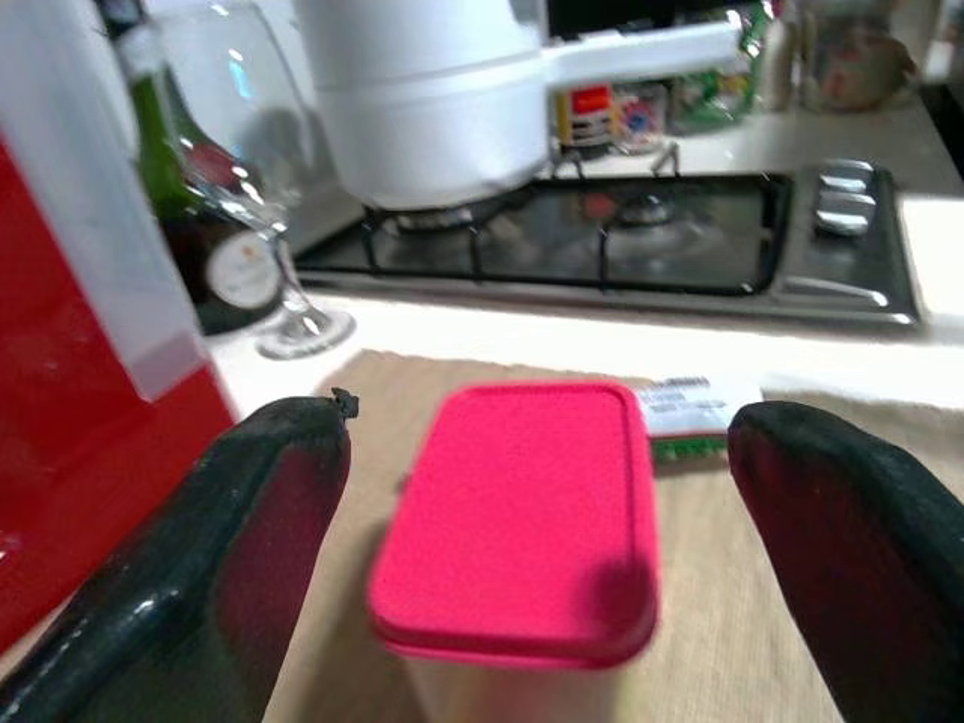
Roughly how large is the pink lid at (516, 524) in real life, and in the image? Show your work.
Actual size: about 6.4 cm
Edge pixels: (393, 524), (655, 524)
Apparent size = 655 - 393 = 262 px
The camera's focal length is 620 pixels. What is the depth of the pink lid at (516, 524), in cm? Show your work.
Distance = focal length * actual size / apparent size = 620 * 6.4 / 262 = 15.1 cm
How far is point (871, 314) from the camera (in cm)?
30.9
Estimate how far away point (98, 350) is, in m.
0.232
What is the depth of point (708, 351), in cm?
32.1
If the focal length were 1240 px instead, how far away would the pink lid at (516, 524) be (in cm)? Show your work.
Distance = focal length * actual size / apparent size = 1240 * 6.4 / 262 = 30.3 cm
